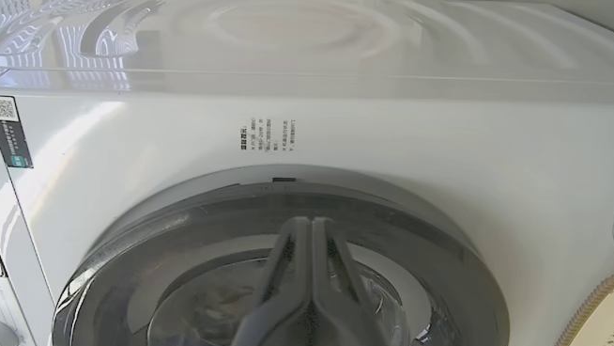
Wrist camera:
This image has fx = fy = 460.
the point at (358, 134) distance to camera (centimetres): 37.9
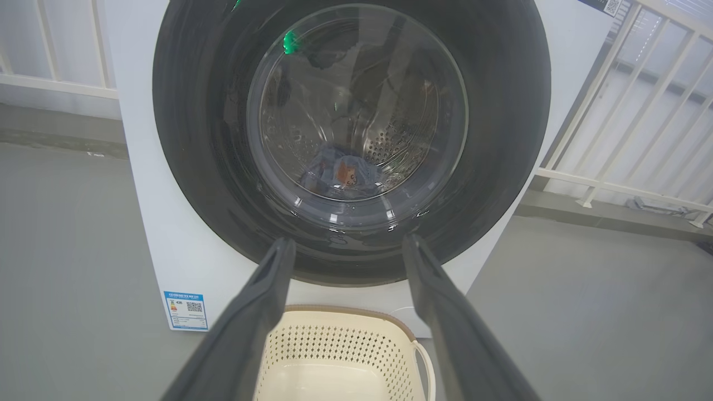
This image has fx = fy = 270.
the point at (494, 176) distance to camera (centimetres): 37.6
